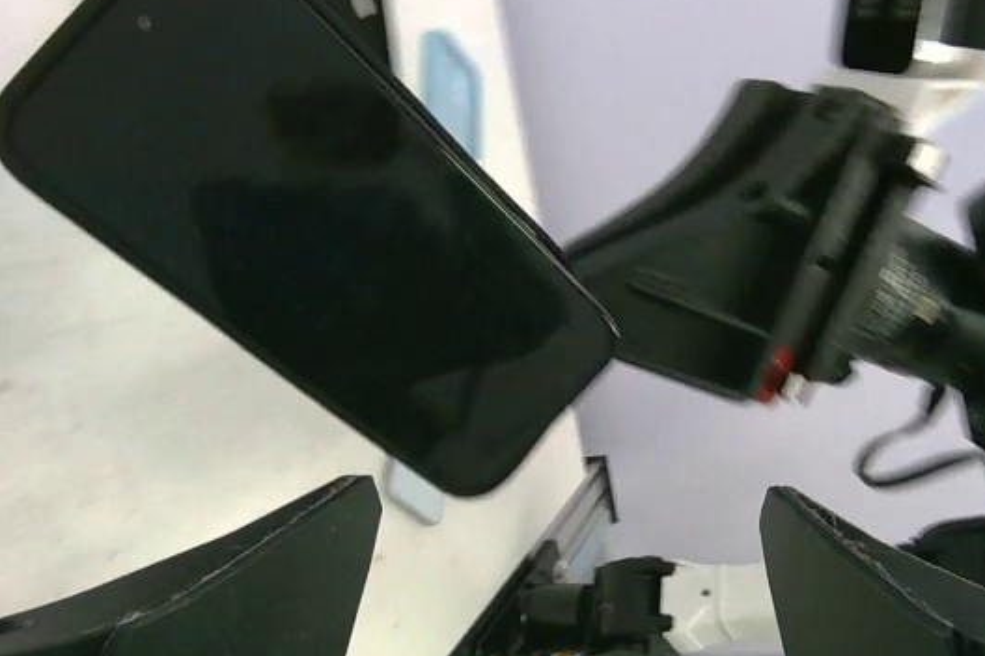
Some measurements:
The forward offset of the phone at <204, 116> from the gripper's fingertips along the gripper's axis is seven centimetres.
The TCP must translate sideways to align with the phone at <204, 116>, by eight centimetres left.
